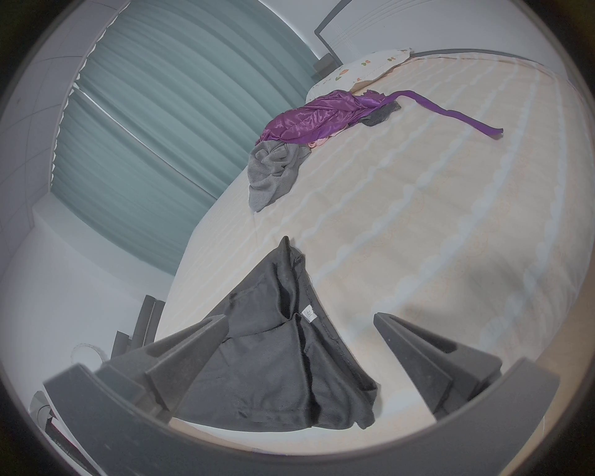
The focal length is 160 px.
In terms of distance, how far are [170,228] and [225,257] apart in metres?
1.890

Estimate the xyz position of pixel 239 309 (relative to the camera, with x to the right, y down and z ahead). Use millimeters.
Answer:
(-100, 124, 254)

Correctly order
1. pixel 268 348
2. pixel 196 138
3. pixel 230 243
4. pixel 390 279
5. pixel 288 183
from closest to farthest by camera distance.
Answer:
pixel 390 279 → pixel 268 348 → pixel 288 183 → pixel 230 243 → pixel 196 138

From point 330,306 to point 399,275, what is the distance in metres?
0.078

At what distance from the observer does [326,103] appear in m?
0.356

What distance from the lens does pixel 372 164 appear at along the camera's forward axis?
0.769ft

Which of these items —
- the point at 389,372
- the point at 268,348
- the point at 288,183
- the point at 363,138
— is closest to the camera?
the point at 389,372

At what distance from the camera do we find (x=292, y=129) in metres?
0.403

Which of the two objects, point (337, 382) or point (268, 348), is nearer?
point (337, 382)

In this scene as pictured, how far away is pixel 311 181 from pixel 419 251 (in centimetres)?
25.7

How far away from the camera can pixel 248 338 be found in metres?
0.206

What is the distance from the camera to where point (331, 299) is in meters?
0.167

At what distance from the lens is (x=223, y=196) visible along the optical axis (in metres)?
1.122

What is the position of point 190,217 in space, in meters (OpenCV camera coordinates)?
(-1.272, -0.234, 1.694)

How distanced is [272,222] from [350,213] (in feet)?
0.621

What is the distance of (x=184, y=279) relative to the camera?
0.697 m

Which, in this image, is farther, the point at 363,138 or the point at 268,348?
the point at 363,138

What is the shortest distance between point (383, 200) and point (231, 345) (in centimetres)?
31.8

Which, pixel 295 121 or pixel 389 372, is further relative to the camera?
pixel 295 121

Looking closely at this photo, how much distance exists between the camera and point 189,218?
1.689m

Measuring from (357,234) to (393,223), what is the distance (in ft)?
0.147

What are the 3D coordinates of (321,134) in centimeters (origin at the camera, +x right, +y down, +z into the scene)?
(6.9, -28.9, 40.5)

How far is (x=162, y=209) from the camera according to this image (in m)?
1.526
